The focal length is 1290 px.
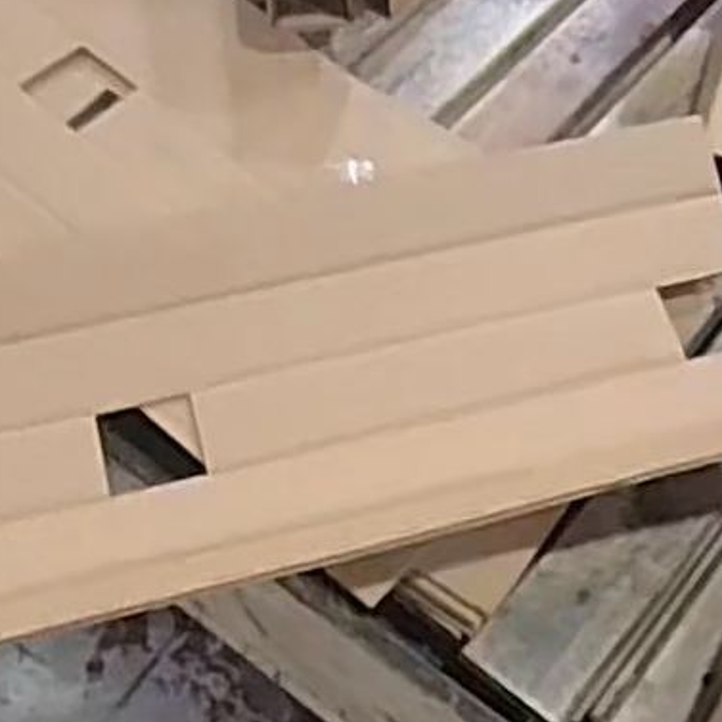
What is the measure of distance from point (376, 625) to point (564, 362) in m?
0.235

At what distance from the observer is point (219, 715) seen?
56.11 inches

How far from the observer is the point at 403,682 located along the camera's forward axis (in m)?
0.987

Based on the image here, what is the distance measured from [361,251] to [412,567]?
0.817 feet

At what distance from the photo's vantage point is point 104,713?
1.422m

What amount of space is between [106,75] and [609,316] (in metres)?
0.459

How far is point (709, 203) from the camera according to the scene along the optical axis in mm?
994

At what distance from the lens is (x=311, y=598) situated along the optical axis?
3.154 feet

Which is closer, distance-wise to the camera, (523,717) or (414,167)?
(523,717)

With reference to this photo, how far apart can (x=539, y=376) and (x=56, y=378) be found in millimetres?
348

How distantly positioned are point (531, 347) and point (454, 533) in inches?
6.03

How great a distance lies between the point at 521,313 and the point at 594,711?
28.8cm

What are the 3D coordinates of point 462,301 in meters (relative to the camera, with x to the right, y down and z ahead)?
(0.074, -0.043, 0.937)

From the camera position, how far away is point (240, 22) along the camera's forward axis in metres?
1.104

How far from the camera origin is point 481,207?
1.009 metres

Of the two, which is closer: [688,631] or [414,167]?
[688,631]

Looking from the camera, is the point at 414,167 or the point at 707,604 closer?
the point at 707,604

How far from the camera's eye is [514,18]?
3.922 feet

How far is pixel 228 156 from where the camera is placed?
1.035 metres

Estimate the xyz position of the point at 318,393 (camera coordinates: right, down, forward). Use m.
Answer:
(-0.030, 0.024, 0.927)

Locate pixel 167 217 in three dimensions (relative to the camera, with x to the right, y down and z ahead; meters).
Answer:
(-0.148, -0.110, 1.010)
